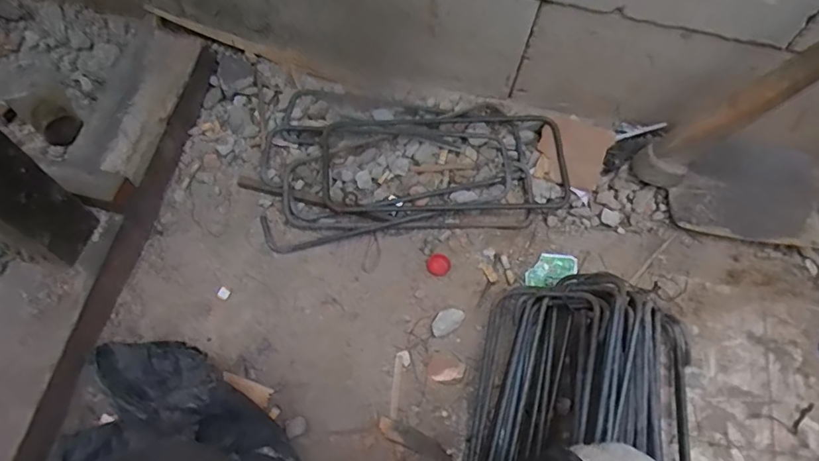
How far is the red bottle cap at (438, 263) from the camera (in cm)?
72.0
